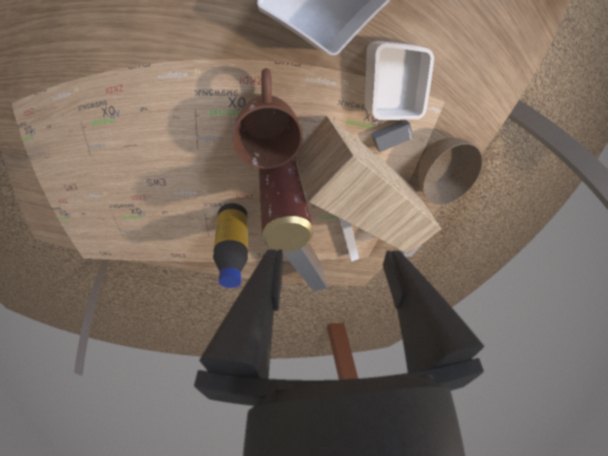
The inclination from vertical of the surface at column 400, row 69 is 90 deg.
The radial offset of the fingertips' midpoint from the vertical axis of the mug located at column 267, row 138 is 3 cm.
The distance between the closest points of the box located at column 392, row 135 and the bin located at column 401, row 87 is 1 cm.
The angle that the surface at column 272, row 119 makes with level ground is 0 deg.
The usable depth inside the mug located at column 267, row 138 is 6 cm.
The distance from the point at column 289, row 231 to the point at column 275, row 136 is 14 cm.
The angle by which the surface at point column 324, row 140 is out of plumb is 0 deg.
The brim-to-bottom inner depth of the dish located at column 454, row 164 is 4 cm.
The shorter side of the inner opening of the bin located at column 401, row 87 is 7 cm.
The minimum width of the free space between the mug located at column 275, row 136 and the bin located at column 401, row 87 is 9 cm.
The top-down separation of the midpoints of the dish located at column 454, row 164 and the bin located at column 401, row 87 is 18 cm.
